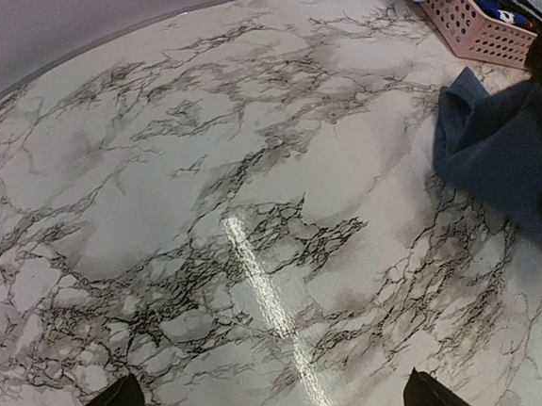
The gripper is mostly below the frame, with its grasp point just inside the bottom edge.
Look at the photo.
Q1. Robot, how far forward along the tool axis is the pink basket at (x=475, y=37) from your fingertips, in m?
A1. 0.309 m

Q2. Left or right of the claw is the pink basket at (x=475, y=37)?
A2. right

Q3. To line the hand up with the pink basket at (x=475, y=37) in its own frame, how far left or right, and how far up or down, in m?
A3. right: 0.258 m; up: 0.190 m

